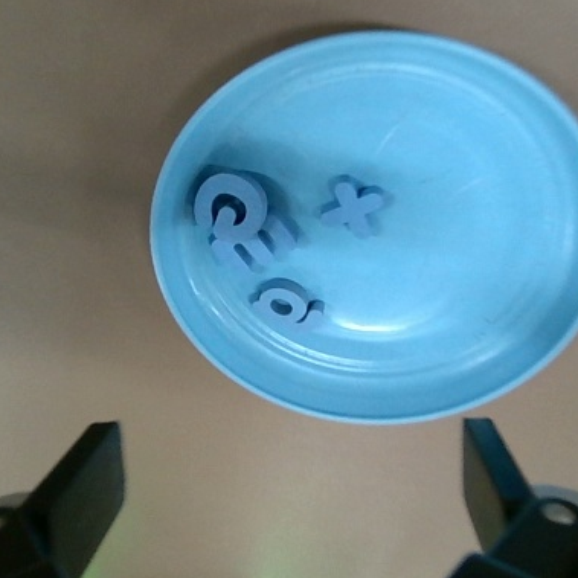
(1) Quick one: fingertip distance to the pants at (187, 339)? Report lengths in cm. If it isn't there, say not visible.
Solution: not visible
